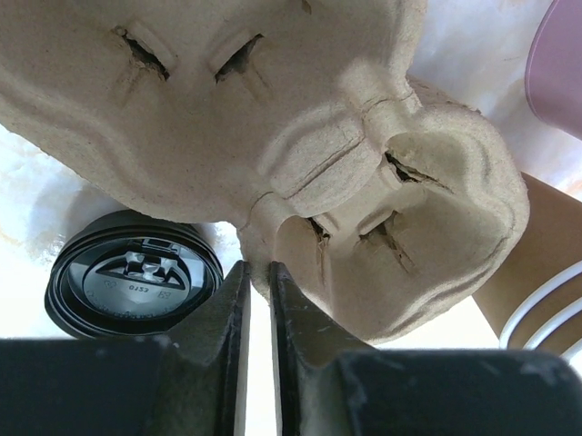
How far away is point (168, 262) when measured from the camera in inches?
8.13

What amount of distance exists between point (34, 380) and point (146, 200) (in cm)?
10.3

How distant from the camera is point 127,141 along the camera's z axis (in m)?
0.12

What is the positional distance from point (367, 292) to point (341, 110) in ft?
0.32

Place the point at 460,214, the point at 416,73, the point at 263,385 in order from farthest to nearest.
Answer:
the point at 263,385 > the point at 416,73 > the point at 460,214

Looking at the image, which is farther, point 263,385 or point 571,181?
point 263,385

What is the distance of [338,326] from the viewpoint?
87mm

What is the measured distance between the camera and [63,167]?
0.593 ft

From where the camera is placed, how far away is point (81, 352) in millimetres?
33

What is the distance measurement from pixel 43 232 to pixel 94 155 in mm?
110

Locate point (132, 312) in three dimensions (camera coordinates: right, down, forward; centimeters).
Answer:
(-9.5, 5.7, 22.7)

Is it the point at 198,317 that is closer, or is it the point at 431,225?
the point at 198,317

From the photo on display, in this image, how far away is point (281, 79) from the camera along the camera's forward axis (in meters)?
0.13

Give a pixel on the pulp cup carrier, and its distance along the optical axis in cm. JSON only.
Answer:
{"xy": [232, 126], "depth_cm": 13.7}

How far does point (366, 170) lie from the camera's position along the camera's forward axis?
0.14m

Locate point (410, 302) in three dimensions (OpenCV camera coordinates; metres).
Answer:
(0.053, 0.038, 0.179)

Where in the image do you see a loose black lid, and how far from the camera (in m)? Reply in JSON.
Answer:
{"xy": [131, 286], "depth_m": 0.211}

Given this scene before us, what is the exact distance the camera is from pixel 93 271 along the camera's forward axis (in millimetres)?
199

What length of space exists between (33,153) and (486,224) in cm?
20.0
